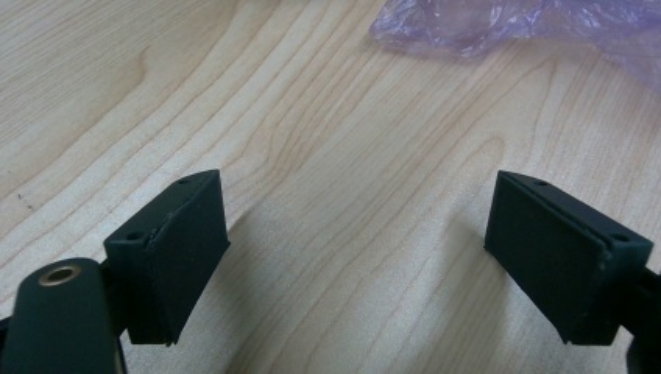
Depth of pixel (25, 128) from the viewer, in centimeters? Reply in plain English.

In this image, the depth of pixel (25, 128) is roughly 12cm.

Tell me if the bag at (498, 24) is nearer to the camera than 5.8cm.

no

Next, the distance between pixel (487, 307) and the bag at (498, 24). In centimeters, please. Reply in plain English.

Measured in 3D, the distance from pixel (487, 307) to the bag at (498, 24) is 12cm.

